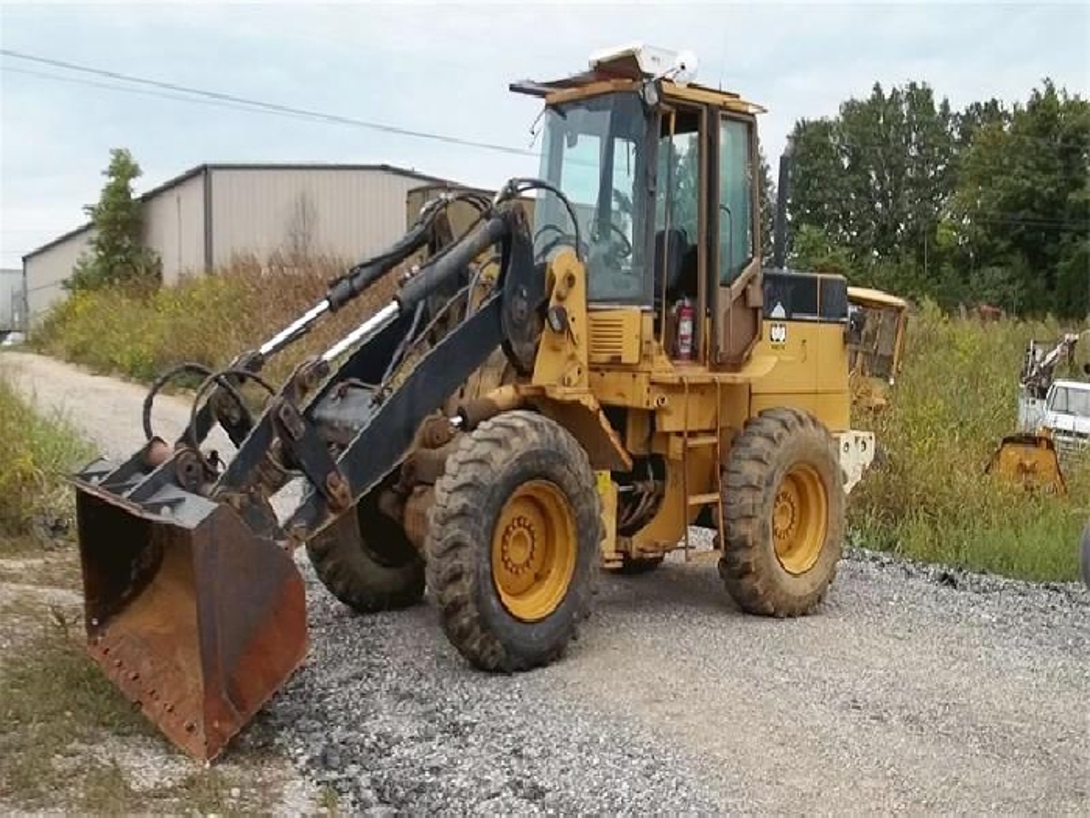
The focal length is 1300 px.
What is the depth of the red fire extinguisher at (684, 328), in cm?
719.5
